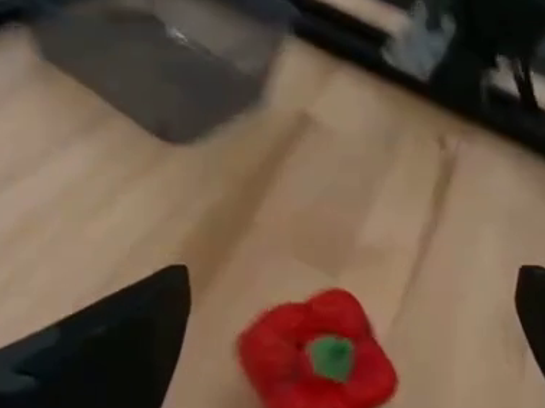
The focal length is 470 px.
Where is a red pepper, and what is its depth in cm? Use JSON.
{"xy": [316, 364], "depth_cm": 19.6}
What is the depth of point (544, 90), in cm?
58.8
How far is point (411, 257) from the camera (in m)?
0.344
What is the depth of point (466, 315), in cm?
32.3
